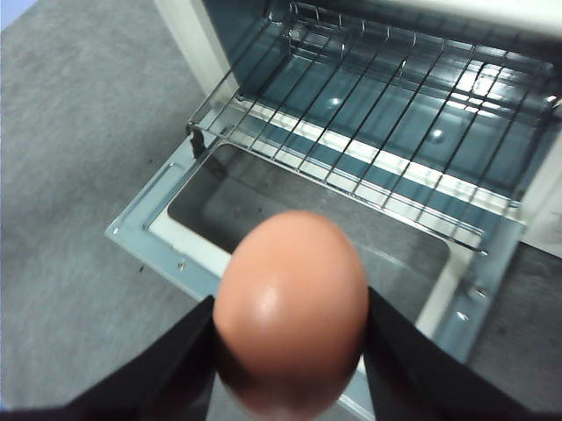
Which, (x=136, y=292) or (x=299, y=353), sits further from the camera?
(x=136, y=292)

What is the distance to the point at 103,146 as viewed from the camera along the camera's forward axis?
0.457 metres

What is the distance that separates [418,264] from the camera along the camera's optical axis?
0.319 m

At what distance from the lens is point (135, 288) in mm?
362

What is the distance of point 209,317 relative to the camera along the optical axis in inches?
4.05

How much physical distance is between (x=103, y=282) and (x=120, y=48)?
0.335 metres

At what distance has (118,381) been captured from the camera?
2.93 inches

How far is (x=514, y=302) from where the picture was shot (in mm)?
291

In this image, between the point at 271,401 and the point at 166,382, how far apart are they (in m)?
0.027

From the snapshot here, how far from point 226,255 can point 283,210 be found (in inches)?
2.73

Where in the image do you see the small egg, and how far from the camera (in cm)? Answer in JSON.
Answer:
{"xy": [290, 307], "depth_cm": 9.1}

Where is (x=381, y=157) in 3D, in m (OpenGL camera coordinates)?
(0.073, 0.041, -0.311)

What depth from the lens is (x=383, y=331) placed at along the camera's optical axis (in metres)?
0.094

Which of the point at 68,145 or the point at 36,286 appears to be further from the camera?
the point at 68,145

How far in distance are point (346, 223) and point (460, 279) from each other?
0.101 m

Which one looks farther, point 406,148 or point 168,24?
point 406,148

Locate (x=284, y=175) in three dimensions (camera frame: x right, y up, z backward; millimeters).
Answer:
(-4, 33, -386)

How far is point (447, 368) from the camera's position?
77 millimetres
